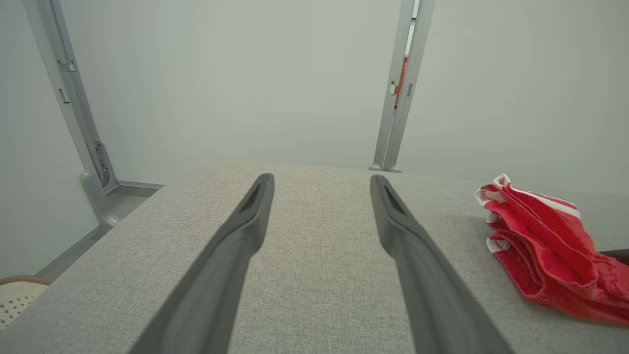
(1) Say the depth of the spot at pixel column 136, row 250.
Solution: ~10.8 inches
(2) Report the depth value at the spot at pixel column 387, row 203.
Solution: ~3.5 inches
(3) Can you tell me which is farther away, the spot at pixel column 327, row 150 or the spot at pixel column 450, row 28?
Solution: the spot at pixel column 327, row 150
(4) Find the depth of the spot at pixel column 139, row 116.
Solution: ~31.4 inches
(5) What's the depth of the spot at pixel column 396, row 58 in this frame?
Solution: ~25.5 inches
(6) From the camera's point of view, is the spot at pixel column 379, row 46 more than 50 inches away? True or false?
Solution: false
